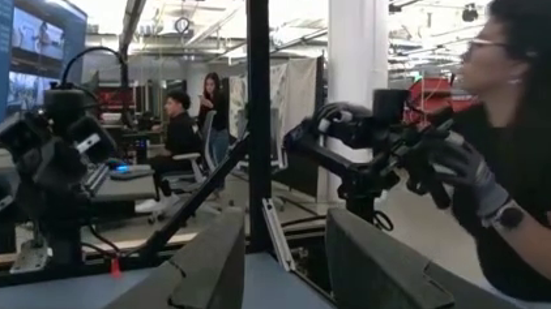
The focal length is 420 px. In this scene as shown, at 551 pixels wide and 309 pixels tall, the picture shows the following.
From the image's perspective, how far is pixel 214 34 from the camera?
5.233 meters

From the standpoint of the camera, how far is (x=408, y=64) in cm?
506.7

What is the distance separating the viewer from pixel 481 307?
61mm

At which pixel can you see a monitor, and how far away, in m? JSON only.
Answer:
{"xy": [22, 37], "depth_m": 1.080}

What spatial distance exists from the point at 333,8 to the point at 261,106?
3.781 metres

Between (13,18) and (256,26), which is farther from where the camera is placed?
(13,18)

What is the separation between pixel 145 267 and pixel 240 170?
26.3 centimetres

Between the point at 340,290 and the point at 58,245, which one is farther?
the point at 58,245

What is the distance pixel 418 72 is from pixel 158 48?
311.0cm

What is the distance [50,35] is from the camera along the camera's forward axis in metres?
1.257

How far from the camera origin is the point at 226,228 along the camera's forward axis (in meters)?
0.090

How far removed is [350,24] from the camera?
13.724ft

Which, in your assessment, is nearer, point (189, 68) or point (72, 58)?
point (72, 58)

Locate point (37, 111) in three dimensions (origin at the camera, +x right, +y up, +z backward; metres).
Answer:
(-0.321, 0.058, -0.546)

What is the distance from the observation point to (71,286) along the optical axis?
2.164ft

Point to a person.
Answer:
[539, 185]

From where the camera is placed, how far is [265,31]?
82.4cm

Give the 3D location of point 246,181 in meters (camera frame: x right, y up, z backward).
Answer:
(-0.063, -0.057, -0.874)

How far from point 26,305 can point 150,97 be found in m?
4.581
